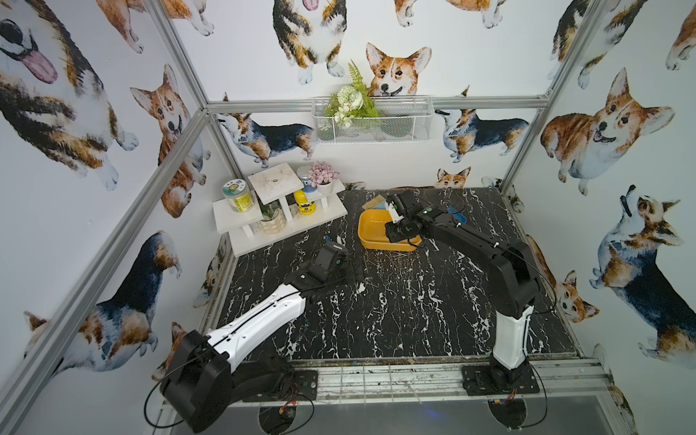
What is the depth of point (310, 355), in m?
0.806
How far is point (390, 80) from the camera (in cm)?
90.3
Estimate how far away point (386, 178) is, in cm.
123.5
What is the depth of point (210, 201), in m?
0.985
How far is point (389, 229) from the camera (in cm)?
84.0
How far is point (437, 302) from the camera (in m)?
0.906
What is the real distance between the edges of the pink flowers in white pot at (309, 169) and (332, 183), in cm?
9.4
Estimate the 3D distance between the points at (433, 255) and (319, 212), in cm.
49.6
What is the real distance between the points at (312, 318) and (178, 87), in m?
0.830
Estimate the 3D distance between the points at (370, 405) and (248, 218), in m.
0.700
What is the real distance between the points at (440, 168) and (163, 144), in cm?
100.3
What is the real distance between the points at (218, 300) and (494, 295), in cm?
87.6
